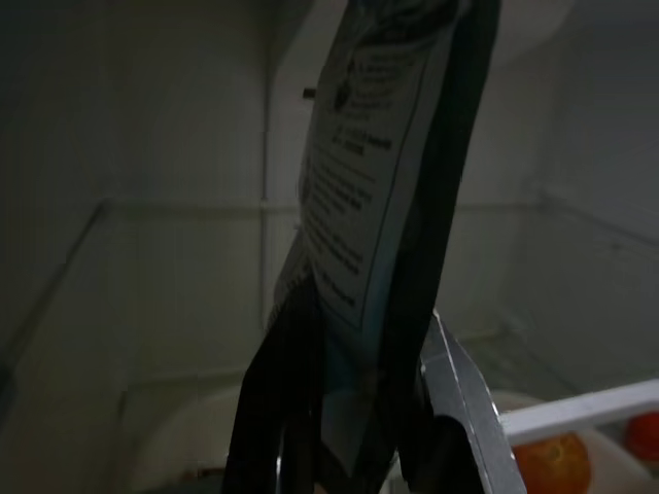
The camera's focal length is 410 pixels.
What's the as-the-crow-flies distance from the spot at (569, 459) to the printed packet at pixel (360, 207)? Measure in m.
About 0.303 metres
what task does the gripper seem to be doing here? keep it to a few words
moving a packet in a fridge-like space
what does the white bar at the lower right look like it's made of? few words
probably white plastic
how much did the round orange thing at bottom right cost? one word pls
unknown
